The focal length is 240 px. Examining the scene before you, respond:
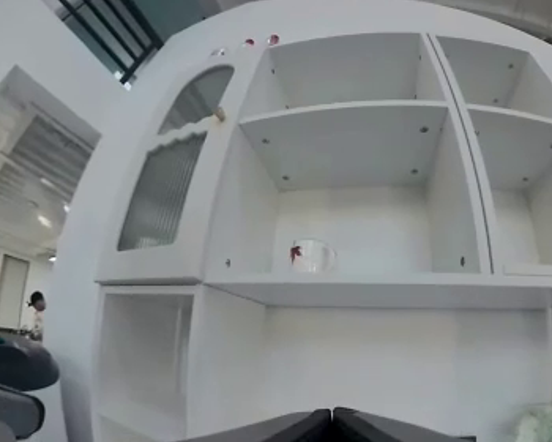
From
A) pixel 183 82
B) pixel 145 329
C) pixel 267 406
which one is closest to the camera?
pixel 267 406

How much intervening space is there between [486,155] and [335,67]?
0.464 meters

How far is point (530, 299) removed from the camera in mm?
238

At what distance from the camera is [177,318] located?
2.038ft

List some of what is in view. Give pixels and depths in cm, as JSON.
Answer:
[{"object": "cup", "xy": [309, 254], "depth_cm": 42.8}]

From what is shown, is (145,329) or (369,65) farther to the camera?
(369,65)

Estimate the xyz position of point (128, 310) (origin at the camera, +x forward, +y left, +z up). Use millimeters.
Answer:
(489, 337, -178)

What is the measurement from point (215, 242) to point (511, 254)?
2.122ft

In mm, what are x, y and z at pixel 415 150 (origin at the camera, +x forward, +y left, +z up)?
(454, -282, 162)

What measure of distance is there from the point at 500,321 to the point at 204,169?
677 millimetres

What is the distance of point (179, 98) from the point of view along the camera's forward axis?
0.642 metres

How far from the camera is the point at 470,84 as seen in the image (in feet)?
1.754

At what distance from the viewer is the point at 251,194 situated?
1.723ft

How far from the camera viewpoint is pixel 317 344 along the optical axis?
0.468 meters

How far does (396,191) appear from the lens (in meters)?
0.564

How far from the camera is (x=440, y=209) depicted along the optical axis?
0.403 m

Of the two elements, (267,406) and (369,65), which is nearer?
(267,406)

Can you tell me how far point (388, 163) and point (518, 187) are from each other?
363 millimetres
